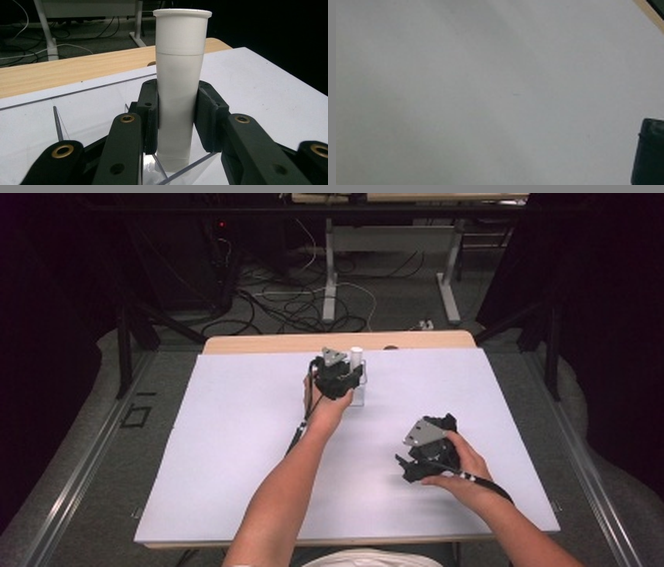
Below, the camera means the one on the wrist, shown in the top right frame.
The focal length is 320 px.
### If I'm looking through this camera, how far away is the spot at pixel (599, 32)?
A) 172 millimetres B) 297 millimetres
B

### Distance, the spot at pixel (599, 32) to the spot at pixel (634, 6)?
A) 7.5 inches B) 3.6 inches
B

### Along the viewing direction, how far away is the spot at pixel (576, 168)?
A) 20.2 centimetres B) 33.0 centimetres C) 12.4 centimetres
A

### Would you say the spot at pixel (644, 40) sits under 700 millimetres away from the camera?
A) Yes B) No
A

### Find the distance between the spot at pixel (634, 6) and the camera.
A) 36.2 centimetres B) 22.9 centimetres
A

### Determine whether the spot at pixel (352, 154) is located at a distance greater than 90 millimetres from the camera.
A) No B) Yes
B

